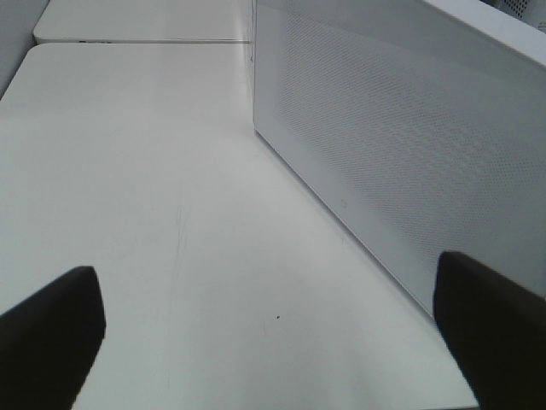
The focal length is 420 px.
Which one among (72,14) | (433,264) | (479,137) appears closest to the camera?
(479,137)

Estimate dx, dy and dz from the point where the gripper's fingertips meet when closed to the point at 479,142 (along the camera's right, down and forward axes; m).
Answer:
(0.132, -0.060, 0.148)

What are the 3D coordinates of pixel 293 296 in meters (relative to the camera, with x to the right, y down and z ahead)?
(0.020, 0.104, 0.398)

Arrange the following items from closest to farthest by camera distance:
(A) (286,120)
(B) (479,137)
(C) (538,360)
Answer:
(C) (538,360), (B) (479,137), (A) (286,120)

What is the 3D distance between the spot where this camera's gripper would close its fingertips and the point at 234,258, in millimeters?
308

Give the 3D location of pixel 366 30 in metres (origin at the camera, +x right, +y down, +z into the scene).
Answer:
(0.071, -0.116, 0.316)

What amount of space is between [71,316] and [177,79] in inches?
22.38

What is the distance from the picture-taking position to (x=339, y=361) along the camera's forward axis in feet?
1.18

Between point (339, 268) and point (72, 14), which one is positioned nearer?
point (339, 268)

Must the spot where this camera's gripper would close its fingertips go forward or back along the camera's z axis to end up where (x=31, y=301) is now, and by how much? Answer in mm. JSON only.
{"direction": "back", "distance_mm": 24}

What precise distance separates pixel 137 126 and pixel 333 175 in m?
0.28

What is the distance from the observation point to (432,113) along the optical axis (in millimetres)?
293

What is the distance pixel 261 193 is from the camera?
0.48 meters

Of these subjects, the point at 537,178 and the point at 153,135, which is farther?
the point at 153,135

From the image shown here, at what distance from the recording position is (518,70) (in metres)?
0.23

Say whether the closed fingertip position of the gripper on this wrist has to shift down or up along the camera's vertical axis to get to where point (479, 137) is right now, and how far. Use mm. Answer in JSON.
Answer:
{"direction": "up", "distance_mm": 63}

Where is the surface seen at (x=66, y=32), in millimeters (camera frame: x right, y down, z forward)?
(-342, -256, 709)

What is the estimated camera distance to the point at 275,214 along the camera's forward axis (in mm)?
463

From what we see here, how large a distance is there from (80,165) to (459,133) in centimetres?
41.8

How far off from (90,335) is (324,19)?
31.2cm

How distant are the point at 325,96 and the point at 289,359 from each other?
23.5 cm

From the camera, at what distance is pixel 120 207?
464 millimetres

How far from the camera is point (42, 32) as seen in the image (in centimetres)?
70.6

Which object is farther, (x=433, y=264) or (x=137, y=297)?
(x=137, y=297)

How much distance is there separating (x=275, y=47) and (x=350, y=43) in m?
0.12

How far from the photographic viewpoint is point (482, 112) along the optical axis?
25.9 centimetres

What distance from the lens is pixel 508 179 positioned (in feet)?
0.86
